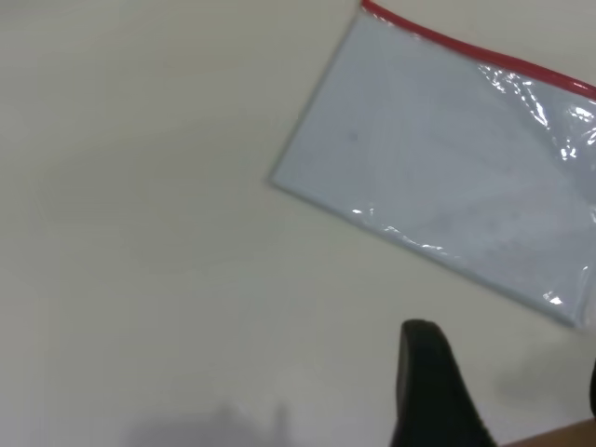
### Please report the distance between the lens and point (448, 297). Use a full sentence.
The depth of point (448, 297) is 51.8 cm.

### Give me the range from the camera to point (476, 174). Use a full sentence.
Point (476, 174) lies at roughly 55.6 cm from the camera.

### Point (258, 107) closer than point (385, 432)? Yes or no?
no

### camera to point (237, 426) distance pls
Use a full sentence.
In this image, the depth of point (237, 426) is roughly 46.5 cm.

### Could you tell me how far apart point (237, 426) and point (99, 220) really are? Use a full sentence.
The distance separating point (237, 426) and point (99, 220) is roughly 21.3 cm.

